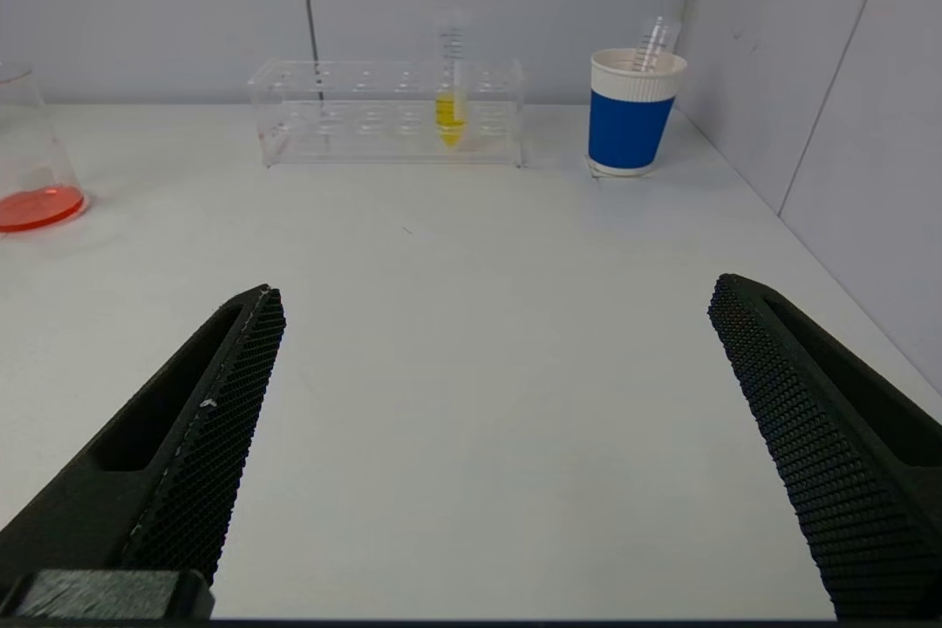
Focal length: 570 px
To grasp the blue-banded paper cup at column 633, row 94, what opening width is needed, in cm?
6.3 cm
